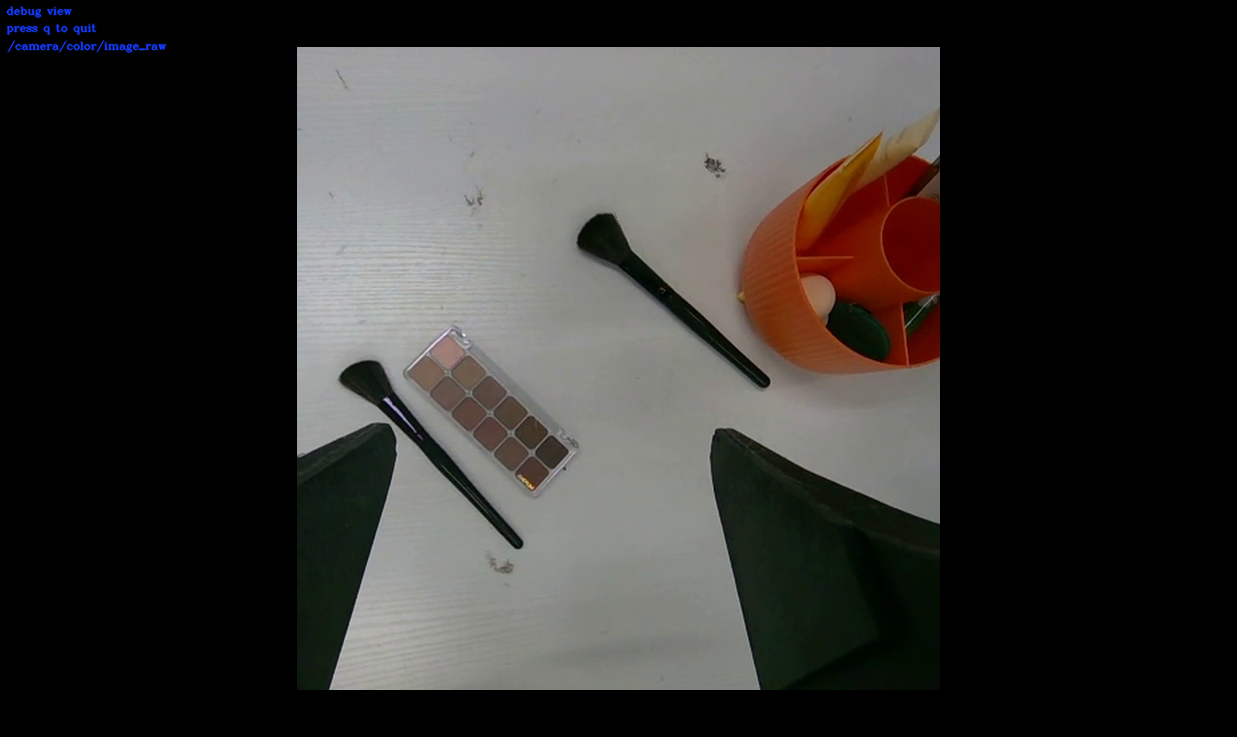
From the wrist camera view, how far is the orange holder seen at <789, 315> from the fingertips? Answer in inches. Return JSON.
{"estimate_in": 10.1}
